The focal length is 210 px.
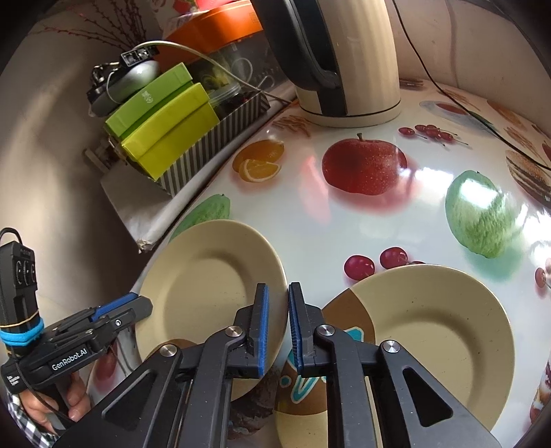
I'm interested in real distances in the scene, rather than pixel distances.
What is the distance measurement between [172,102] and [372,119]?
0.268 meters

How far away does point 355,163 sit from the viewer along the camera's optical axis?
0.593ft

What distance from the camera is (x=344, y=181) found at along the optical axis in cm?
17.3

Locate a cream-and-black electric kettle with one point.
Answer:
[344, 52]

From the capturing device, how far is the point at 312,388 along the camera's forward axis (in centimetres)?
8.9

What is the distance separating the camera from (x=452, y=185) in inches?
5.18

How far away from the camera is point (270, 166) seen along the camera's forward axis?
219mm

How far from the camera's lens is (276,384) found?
10.9cm

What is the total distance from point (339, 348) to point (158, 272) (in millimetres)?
174

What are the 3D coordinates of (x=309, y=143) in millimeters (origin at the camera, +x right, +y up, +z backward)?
(38, 101, -219)

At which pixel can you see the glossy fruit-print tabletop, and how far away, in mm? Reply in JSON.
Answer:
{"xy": [344, 224], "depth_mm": 153}

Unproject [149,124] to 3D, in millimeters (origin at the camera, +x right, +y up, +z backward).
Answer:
(-176, 152, -227)

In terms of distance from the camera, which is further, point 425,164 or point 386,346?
point 425,164

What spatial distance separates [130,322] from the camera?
0.135 metres

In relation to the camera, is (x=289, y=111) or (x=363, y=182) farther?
(x=289, y=111)

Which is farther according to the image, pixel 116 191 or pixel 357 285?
pixel 116 191

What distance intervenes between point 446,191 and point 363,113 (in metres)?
0.125

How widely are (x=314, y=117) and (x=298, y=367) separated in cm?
25.8

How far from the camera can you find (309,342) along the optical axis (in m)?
0.072
